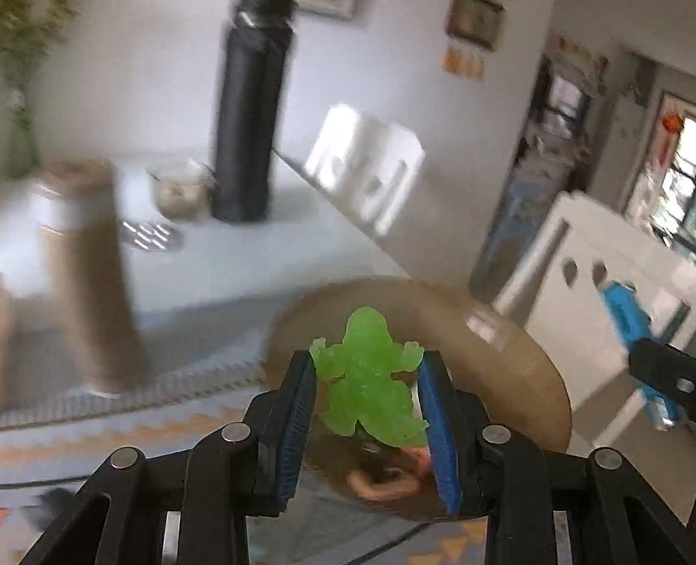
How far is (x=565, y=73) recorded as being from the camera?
3188mm

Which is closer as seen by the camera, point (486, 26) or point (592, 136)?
point (486, 26)

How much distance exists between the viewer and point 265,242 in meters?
0.576

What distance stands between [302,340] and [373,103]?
0.982 meters

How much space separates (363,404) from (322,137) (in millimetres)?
963

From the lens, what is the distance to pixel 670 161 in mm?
3903

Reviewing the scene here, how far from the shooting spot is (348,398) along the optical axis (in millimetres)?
117

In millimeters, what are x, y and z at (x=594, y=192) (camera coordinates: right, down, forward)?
(3332, -1188, 4262)

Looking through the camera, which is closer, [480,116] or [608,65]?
[480,116]

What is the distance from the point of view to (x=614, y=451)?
0.063 m

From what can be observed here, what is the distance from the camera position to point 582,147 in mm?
3924

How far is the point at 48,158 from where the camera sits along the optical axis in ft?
2.264

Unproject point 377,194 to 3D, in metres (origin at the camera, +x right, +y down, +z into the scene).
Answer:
(0.063, -0.187, 0.793)

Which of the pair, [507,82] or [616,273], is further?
[507,82]

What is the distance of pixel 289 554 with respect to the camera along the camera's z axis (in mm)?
215

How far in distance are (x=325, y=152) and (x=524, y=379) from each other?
78.9 centimetres

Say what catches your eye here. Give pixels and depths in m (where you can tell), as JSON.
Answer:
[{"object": "tall black bottle", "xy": [251, 111], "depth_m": 0.499}, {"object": "wide brown bowl", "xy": [517, 364], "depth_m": 0.359}, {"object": "tan cylinder tin", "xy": [88, 278], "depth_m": 0.230}, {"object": "small glass jar", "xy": [180, 192]}, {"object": "blue lighter", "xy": [631, 321], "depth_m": 0.150}]

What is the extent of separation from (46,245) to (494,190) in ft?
5.653
